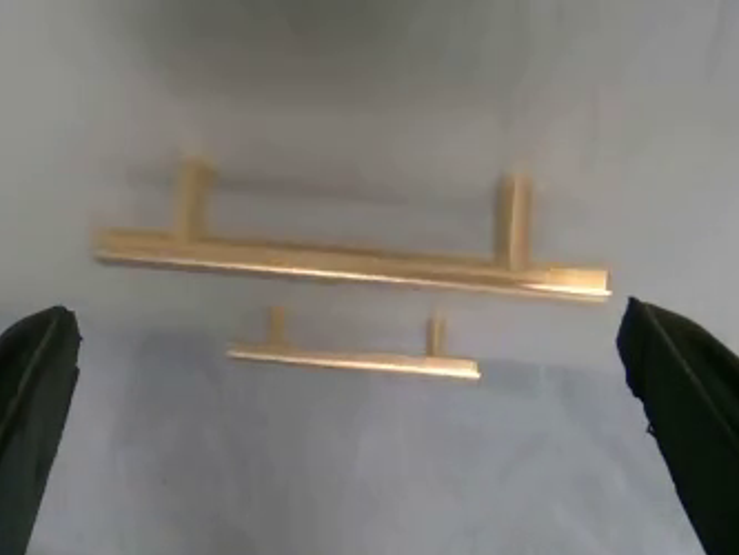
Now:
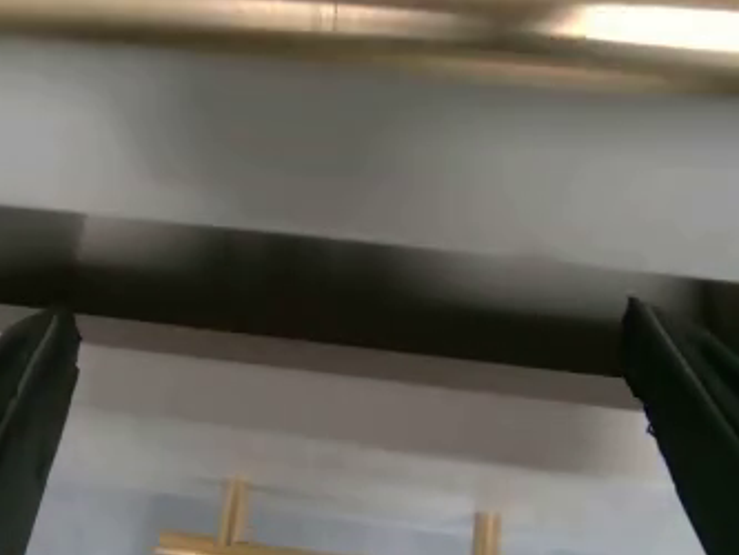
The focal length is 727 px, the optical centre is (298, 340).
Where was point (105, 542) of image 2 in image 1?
[85, 425]
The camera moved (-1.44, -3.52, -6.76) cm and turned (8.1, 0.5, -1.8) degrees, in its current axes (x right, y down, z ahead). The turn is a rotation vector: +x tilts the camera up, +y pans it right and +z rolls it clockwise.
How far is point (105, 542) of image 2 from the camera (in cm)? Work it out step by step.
In image 1: (85, 425)
Lens distortion: small
With the camera's turn undone = (85, 425) rotated by (-8.1, -0.5, 1.8) degrees = (68, 525)
Disparity in x = 68 - 105 = -37 px
Pixels from centre = 68 - 298 = -230 px
Depth = (focal length · move right - pixels from centre · move ahead) / disparity = (727 · (-1.44) - (-230) · (-6.76)) / (-37) = (-1046.88 - 1554.8) / (-37) = -2601.68 / (-37) = 70.3 cm
